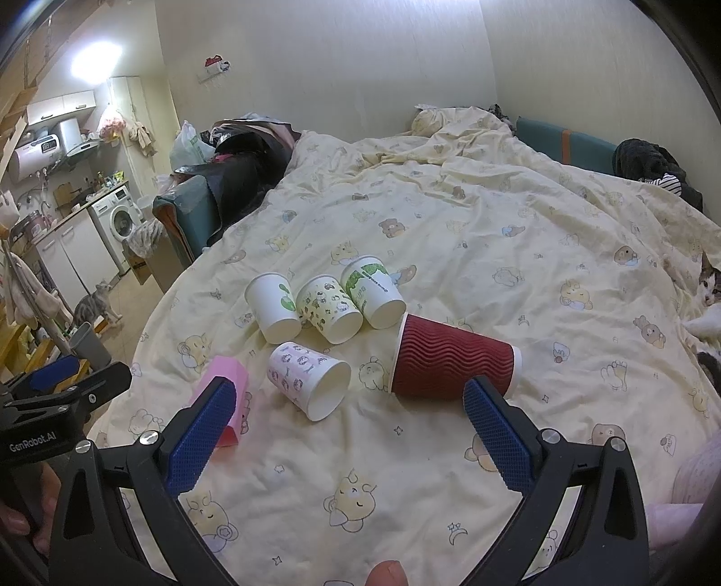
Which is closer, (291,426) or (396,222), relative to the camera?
(291,426)

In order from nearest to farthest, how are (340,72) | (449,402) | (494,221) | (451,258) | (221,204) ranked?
(449,402)
(451,258)
(494,221)
(221,204)
(340,72)

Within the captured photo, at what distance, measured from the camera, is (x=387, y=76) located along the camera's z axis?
1210 millimetres

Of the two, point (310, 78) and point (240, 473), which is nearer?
point (240, 473)

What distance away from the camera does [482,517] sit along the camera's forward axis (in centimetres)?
15.6

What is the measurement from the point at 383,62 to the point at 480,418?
178.2cm

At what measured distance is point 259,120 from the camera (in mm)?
1160

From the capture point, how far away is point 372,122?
138.5cm

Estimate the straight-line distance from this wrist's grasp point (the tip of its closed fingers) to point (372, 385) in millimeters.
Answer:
182

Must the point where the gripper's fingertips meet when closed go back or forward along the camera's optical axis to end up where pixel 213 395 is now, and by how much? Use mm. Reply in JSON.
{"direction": "back", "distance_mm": 35}

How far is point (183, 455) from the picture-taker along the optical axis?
0.212ft

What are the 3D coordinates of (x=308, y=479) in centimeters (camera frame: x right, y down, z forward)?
(-3.8, 16.8, 21.8)

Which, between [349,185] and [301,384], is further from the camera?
[349,185]

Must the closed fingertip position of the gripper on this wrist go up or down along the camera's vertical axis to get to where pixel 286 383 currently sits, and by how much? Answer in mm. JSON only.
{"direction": "down", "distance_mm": 48}

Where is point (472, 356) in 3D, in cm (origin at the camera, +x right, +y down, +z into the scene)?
(11.6, 5.3, 24.0)

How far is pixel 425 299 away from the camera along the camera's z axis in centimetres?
39.0

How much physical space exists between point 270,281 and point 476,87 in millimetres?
1765

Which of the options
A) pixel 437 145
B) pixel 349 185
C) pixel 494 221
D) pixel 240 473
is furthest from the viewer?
pixel 437 145

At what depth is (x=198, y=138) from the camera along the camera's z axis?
3.261 feet

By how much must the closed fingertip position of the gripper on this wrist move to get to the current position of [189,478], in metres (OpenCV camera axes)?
(-0.052, 0.021, -0.065)

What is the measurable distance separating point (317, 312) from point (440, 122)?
1.259 meters

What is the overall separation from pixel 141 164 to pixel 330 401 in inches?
131.82

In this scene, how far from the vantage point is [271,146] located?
1075 millimetres

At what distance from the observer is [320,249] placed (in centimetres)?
54.9

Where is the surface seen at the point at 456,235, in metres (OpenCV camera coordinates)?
(0.201, -0.120, 0.483)

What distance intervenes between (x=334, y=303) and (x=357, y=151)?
108.7 centimetres

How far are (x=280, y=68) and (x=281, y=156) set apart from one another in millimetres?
699
